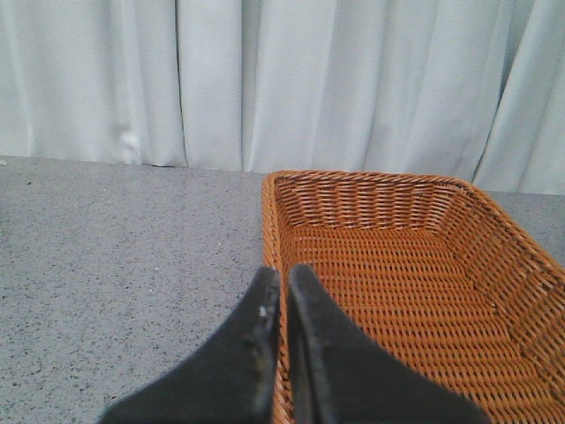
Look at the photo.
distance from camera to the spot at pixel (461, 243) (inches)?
18.3 inches
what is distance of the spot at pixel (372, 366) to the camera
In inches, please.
2.6 inches
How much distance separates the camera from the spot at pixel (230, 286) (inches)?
16.0 inches
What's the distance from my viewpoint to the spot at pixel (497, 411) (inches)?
11.6 inches
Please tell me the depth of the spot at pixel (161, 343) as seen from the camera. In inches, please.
13.3 inches
